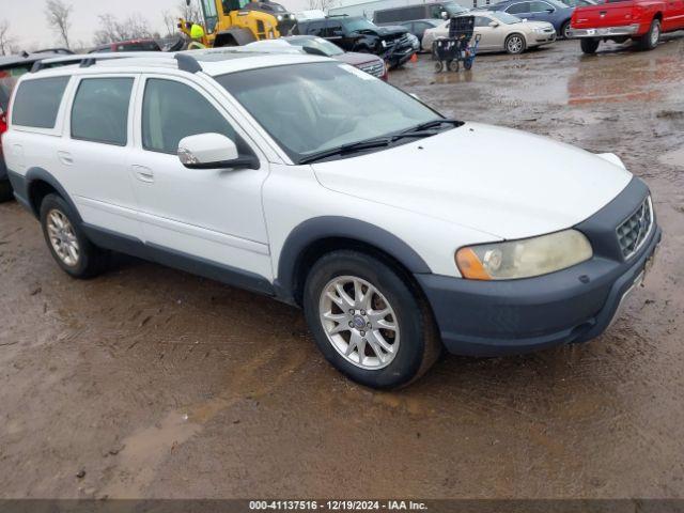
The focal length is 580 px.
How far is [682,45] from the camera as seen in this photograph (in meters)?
16.0

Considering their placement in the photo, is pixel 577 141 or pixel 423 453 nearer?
pixel 423 453

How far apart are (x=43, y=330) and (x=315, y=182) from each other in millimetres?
2473

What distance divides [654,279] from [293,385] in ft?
8.26

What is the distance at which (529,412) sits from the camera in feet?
9.16

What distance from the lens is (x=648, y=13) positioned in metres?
14.7

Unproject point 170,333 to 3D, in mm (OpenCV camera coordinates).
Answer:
(-1142, 516, 3871)

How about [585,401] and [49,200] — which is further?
[49,200]

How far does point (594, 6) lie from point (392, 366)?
15.1 m

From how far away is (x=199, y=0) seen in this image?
1856cm

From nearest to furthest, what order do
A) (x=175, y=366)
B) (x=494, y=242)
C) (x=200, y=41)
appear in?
1. (x=494, y=242)
2. (x=175, y=366)
3. (x=200, y=41)

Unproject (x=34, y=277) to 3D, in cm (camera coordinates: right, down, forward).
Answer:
(-270, 18, 512)

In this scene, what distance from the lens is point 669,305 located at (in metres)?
3.57

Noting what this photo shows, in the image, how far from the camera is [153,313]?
13.8 ft

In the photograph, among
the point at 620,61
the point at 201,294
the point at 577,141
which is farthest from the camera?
the point at 620,61

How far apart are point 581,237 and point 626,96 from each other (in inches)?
359

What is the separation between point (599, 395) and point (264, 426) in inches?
65.0

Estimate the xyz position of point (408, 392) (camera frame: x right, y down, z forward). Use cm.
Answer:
(35, 71, 302)

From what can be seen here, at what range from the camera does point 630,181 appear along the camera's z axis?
120 inches

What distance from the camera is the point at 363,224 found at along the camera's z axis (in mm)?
2666

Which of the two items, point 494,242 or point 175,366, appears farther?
point 175,366

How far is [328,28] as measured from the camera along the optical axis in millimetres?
20016

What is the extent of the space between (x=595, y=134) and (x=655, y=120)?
1.16 metres
